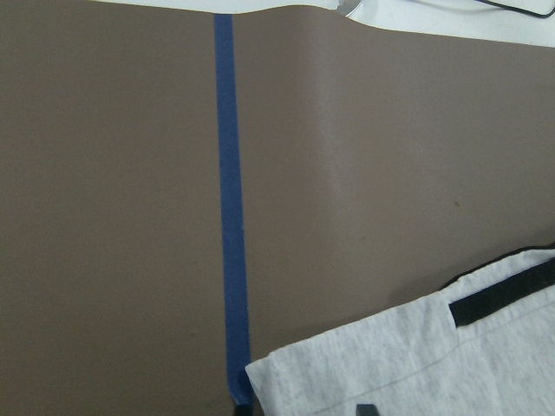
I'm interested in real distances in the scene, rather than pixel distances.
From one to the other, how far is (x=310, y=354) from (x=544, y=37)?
46.9 centimetres

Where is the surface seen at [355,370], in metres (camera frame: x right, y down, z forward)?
(0.034, 0.069, 0.174)

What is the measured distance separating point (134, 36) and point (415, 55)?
16.6 cm

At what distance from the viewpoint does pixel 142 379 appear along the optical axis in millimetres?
159

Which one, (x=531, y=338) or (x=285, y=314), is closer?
(x=285, y=314)

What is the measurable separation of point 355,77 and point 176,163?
11.5cm

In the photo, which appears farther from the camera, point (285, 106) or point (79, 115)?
point (285, 106)

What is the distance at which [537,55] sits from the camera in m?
0.274

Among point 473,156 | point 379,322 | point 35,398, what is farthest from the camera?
point 473,156

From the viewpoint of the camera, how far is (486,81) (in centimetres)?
25.5

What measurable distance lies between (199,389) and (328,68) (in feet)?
0.590

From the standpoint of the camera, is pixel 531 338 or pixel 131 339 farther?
pixel 531 338

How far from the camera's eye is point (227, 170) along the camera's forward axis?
0.198 metres

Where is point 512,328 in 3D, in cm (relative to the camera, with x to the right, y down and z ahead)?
(11.6, 5.9, 19.9)

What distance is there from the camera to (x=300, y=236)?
0.634ft

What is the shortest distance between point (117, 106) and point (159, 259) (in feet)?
0.264

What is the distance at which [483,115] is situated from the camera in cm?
24.5

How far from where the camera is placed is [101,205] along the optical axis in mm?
180

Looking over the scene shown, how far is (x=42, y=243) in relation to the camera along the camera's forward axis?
169 mm

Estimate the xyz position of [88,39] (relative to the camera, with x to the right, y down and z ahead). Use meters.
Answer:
(-0.098, -0.088, 0.208)

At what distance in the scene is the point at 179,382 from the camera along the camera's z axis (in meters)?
0.162

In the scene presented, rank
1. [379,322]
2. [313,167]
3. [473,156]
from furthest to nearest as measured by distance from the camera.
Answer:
[473,156], [313,167], [379,322]

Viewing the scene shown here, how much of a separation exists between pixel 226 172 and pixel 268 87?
5.7 cm
